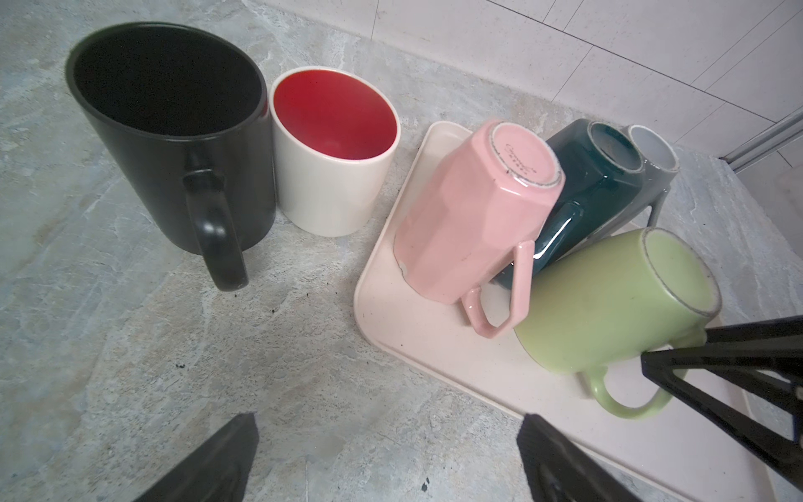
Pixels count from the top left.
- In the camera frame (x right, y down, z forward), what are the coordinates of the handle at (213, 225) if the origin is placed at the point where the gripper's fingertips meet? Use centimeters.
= (-7.9, -6.9, 3.5)
